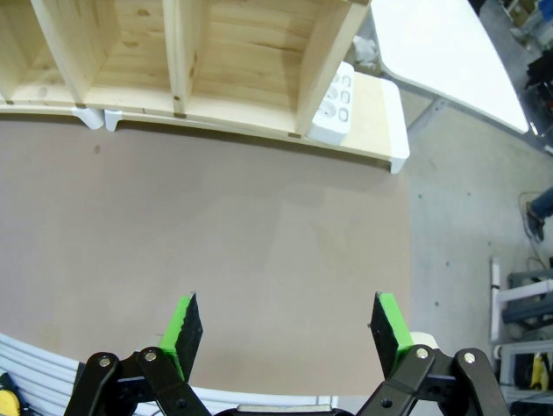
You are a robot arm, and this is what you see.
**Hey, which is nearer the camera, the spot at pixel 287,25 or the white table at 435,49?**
The spot at pixel 287,25.

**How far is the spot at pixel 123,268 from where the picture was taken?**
17.5 in.

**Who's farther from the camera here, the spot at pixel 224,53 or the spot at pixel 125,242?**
The spot at pixel 224,53.

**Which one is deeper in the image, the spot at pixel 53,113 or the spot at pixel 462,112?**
The spot at pixel 462,112.

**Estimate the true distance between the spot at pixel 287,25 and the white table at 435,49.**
23.8 in.

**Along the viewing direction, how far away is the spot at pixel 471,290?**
61.9 in.

